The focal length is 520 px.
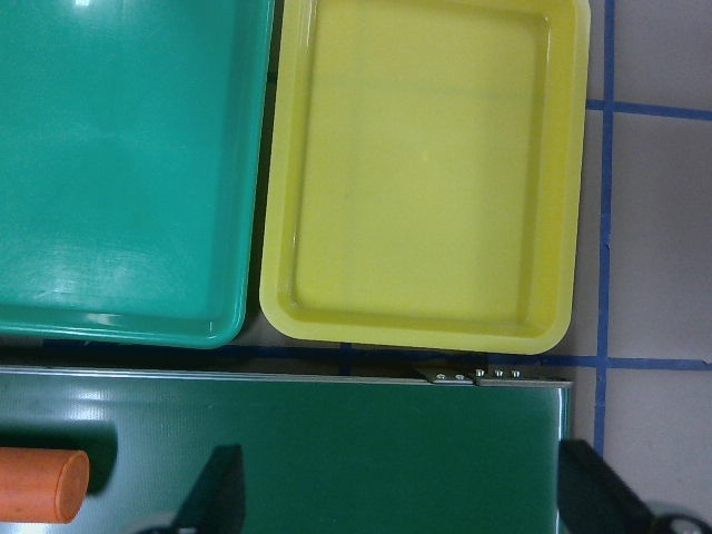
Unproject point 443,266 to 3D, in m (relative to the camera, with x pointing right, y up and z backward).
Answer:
(0.075, 0.001, -0.459)

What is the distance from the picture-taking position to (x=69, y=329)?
0.40 meters

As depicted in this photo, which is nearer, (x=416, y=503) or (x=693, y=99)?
(x=416, y=503)

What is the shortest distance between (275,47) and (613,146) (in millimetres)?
319

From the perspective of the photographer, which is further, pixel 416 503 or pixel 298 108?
pixel 298 108

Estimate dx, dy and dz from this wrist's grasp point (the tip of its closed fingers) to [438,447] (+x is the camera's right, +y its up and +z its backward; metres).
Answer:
(0.049, -0.078, -0.228)

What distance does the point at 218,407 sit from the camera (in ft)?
1.22

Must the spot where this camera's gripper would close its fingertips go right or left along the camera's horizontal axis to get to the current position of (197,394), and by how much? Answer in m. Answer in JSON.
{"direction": "left", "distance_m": 0.127}

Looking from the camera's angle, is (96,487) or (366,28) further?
(366,28)

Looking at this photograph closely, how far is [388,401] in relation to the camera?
1.262 ft

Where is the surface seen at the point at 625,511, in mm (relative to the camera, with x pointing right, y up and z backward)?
(57, -52, -109)

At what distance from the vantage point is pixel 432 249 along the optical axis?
458mm

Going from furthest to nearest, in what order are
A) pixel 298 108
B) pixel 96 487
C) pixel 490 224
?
1. pixel 490 224
2. pixel 298 108
3. pixel 96 487

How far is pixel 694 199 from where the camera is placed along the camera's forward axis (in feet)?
1.60

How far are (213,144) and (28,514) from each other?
300 millimetres

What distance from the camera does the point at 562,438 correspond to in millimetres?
398

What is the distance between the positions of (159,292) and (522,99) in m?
0.36

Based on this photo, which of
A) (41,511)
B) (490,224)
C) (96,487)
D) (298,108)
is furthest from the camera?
(490,224)

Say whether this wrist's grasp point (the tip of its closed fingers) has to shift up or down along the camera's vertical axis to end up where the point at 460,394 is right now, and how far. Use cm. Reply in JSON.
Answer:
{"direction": "down", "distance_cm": 3.8}

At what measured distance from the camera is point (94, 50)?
0.43 meters

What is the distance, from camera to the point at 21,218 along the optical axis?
16.54 inches

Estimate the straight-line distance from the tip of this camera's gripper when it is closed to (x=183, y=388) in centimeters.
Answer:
25.3

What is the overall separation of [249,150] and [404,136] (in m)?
0.14

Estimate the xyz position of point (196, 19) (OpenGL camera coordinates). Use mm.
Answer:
(-137, 210, -438)

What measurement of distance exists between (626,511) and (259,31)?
0.42 m

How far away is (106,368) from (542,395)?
32.3cm

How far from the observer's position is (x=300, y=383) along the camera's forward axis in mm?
378
